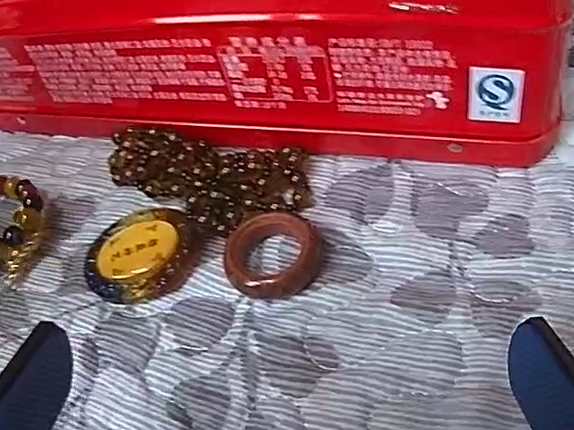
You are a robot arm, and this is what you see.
Can the hand, opened 5 cm, get around the jewelry at <251, 233>? Answer yes or no.

yes

Estimate the camera's range to the jewelry at <251, 233>.

~17.2 cm

